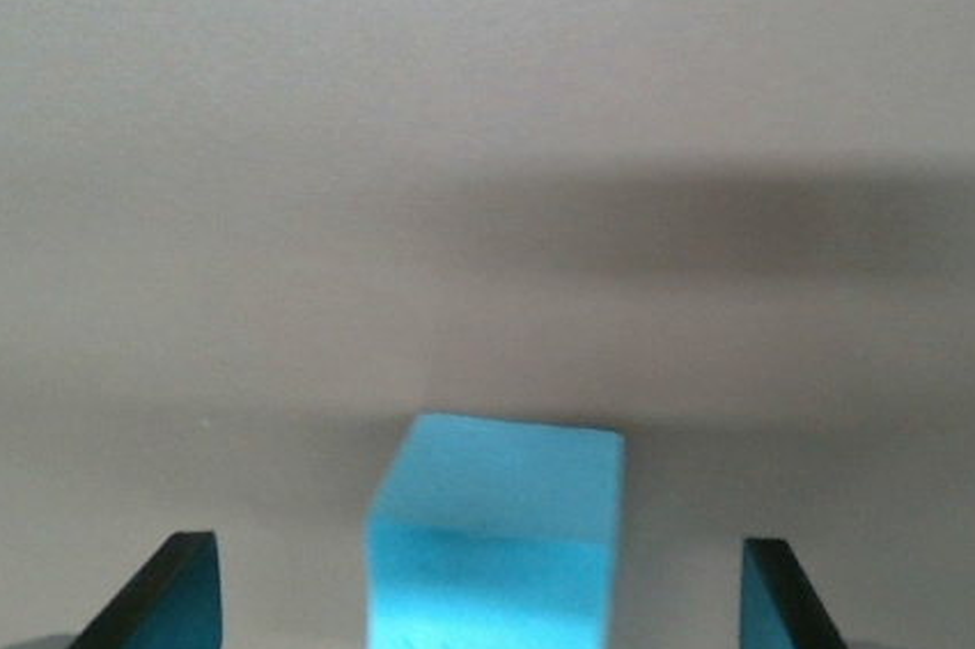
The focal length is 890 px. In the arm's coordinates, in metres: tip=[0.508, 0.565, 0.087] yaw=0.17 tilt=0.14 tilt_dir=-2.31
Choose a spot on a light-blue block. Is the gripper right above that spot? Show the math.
Light-blue block: pixel (492, 519)
Where the gripper would land: (541, 377)
Gap right in the picture ≈ -0.007 m
Gap up in the picture ≈ -0.019 m
Picture right, in the arm's axes = (cos(yaw), sin(yaw)) = (cos(0.17), sin(0.17)) = (0.986, 0.169)
Picture up, in the arm's axes = (-sin(yaw), cos(yaw)) = (-0.169, 0.986)
Move = gap right × picture right + gap up × picture up = -0.007 × (0.986, 0.169) + (-0.019) × (-0.169, 0.986) = (-0.004, -0.020) m
Target = tip + move = (0.508, 0.565) + (-0.004, -0.020) = (0.504, 0.545) m
Distance to move = √((-0.004)² + (-0.020)²) = 0.02040 m
Lined up (within 0.02 m)? 0.02040 ≥ 0.02, so no
